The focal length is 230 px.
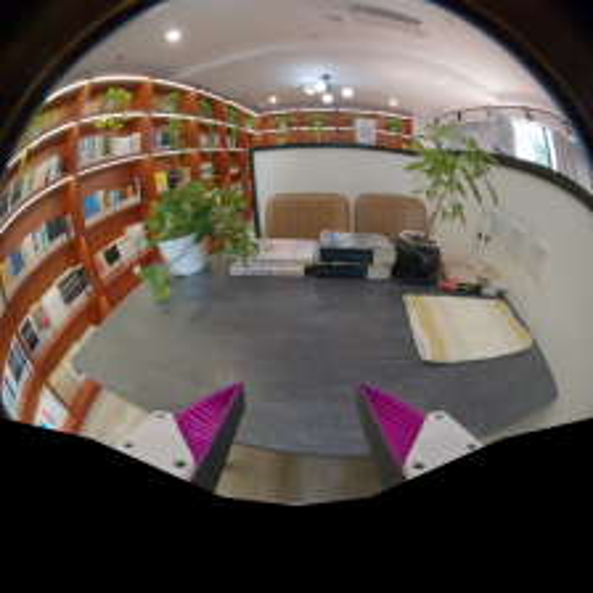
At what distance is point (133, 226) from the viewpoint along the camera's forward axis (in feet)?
5.27

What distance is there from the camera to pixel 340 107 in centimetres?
338.0

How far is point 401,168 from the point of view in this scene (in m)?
1.30

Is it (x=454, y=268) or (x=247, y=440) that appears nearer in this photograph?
(x=247, y=440)

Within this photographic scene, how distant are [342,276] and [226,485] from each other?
97.9cm

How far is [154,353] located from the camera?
399mm

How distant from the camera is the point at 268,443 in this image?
260 mm

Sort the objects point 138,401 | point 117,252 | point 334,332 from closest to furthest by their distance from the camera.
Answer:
point 138,401, point 334,332, point 117,252

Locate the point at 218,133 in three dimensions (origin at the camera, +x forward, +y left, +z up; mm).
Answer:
(2582, 1133, 2337)

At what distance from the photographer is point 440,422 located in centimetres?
8.3

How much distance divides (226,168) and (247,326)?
3231 mm

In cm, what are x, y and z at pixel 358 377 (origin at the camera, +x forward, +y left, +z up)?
(34.8, -9.9, -13.1)

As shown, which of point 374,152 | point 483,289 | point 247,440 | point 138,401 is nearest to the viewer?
point 247,440

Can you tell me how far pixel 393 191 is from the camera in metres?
1.39

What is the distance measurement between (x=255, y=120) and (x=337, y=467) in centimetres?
522.7

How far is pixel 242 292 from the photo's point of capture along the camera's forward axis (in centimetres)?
57.8

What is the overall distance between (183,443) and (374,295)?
526 millimetres

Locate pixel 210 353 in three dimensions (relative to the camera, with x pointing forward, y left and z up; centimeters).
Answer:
(40.4, 16.2, -10.8)

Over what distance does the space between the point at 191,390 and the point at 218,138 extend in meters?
3.47

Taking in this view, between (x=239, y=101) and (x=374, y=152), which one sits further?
(x=239, y=101)

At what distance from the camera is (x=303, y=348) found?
41.1 centimetres

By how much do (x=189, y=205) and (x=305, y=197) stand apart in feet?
2.07

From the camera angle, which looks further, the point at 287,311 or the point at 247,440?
the point at 287,311
